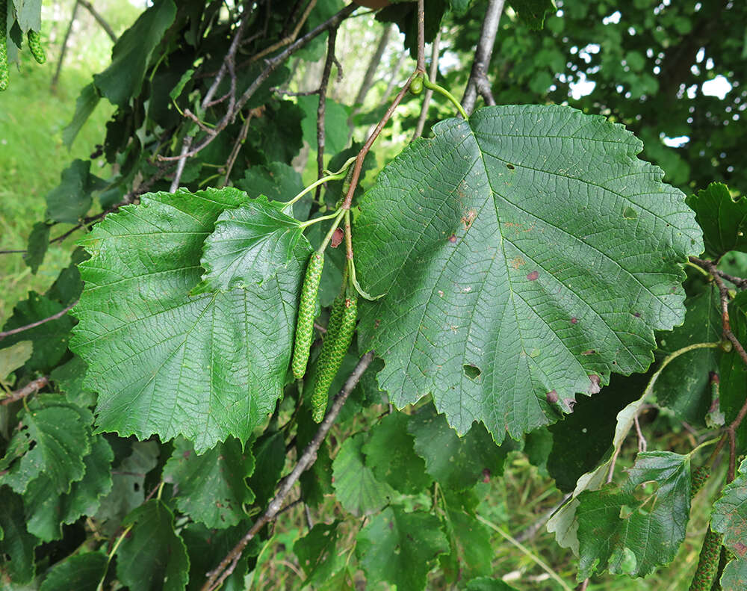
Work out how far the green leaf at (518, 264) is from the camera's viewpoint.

18.7cm

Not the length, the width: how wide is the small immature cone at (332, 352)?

0.6cm

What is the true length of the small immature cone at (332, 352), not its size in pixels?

3.2cm

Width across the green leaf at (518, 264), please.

7.9cm

